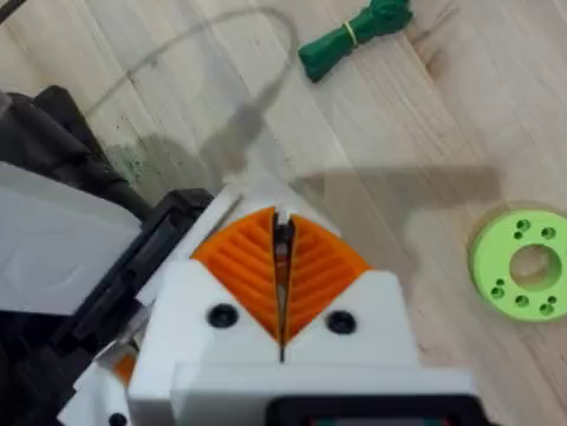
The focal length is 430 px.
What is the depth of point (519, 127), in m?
0.351
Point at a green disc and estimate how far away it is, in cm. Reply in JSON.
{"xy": [541, 301], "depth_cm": 34.0}
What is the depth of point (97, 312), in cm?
21.0
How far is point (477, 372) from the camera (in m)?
0.373
